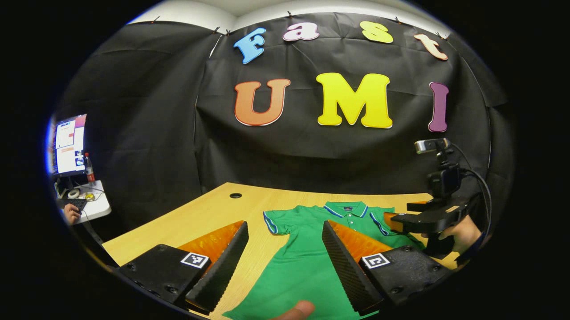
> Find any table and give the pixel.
column 200, row 218
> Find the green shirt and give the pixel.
column 307, row 262
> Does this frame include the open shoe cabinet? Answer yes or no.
no
